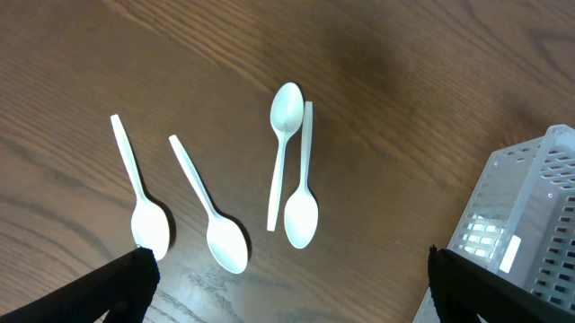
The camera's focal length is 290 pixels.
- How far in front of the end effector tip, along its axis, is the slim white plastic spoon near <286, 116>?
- ~9.9 in
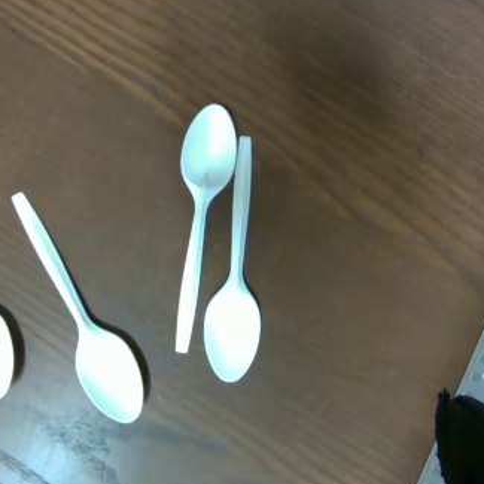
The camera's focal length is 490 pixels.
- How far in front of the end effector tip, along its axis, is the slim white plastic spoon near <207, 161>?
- ~9.9 in
